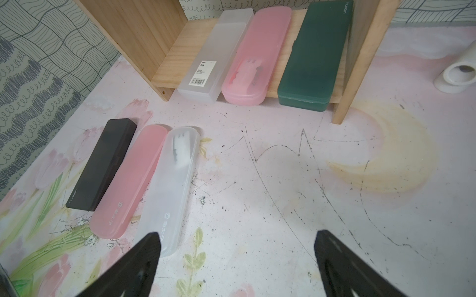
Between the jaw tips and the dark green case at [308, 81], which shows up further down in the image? The jaw tips
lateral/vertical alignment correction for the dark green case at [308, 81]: Right 9.8 cm; up 5.9 cm
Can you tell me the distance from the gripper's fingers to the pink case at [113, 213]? 31.0 cm
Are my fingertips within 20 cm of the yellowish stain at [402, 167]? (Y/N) N
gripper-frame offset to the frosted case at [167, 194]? Left 12.3 cm; down 11.8 cm; forward 16.6 cm
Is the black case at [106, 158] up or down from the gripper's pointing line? Down
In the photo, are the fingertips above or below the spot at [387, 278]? Above
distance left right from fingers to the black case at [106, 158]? Left 28.0 cm
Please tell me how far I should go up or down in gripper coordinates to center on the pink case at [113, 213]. Down 15.1 cm
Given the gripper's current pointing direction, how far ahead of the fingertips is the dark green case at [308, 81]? 18.0 cm
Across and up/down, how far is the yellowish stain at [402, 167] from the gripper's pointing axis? Right 23.5 cm; down 4.4 cm
